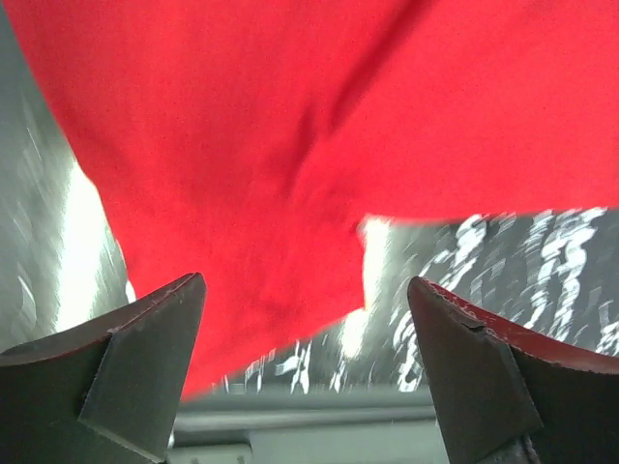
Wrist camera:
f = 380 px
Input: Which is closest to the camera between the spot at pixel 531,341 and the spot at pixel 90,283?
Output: the spot at pixel 531,341
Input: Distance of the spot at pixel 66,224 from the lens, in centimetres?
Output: roughly 24.8 cm
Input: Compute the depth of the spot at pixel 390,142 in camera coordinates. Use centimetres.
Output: roughly 31.1 cm
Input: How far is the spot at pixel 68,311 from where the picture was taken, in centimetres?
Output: roughly 26.3 cm
